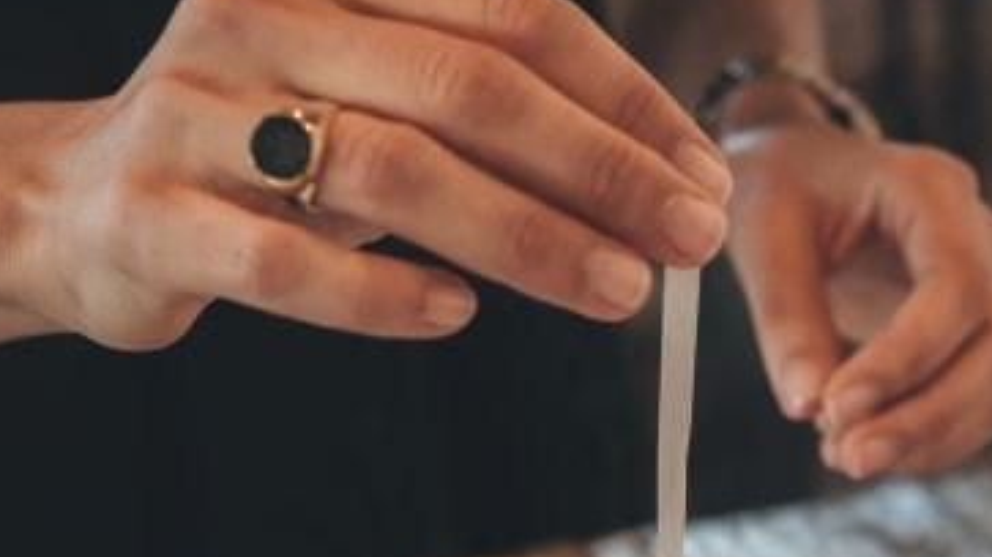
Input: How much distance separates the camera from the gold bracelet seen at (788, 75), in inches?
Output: 39.4 in from the camera.
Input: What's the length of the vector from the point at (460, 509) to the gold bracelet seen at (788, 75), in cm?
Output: Somewhere around 21.4 cm.
